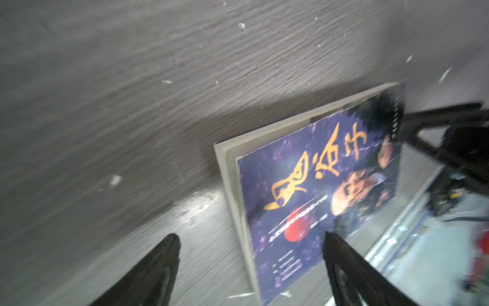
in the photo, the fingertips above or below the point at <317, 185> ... below
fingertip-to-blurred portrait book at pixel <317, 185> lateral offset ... 6 cm right
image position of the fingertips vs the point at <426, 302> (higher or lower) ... higher
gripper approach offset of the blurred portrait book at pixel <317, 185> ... 5 cm
